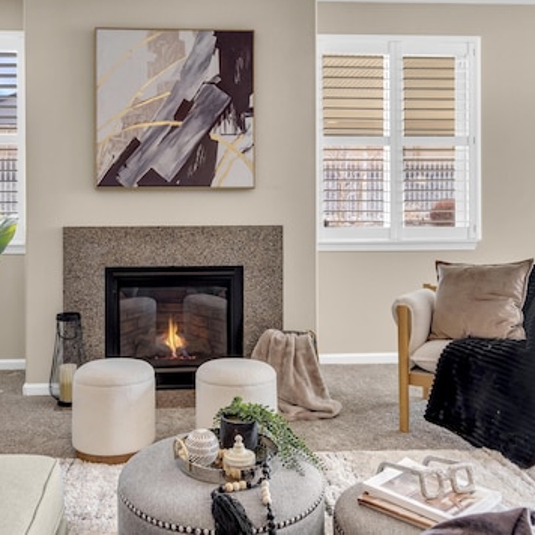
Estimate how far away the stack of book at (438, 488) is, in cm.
158.5
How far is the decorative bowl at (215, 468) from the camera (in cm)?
186.6
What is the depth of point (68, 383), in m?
3.588
